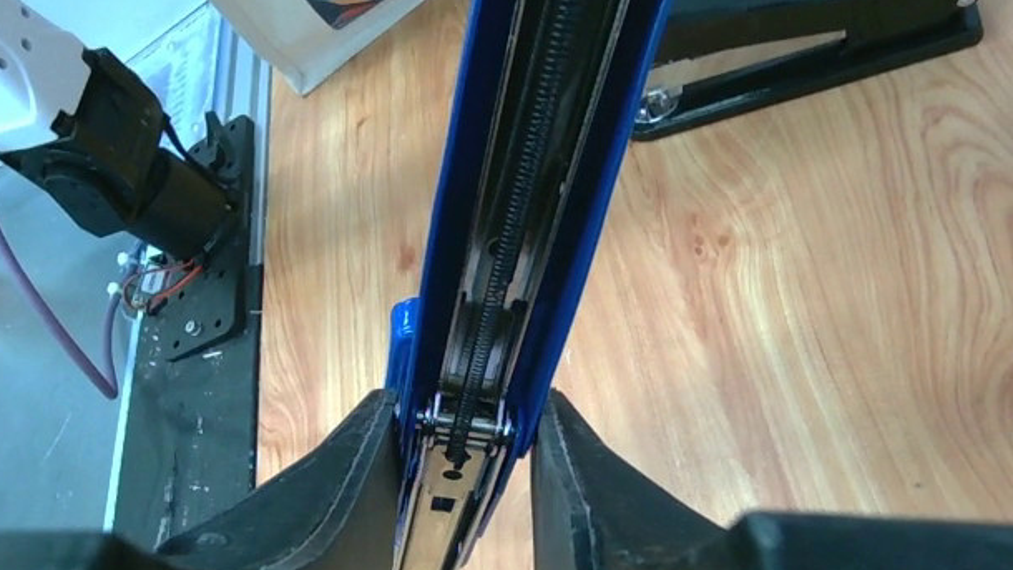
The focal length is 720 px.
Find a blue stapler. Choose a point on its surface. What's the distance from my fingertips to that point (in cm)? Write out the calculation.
Where the fingertips would meet: at (432, 408), depth ≈ 14.9 cm
Blue stapler: at (547, 143), depth ≈ 9.4 cm
Forward = object depth − fingertip depth = 9.4 − 14.9 = -5.5 cm
Right of the fingertips ≈ 1.7 cm
Down from the fingertips ≈ -4.1 cm
Total distance = √(forward² + right² + down²) = √((-5.5)² + 1.7² + (-4.1)²) = 7.1 cm
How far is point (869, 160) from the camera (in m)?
0.29
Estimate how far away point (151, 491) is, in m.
0.45
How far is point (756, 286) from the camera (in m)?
0.29
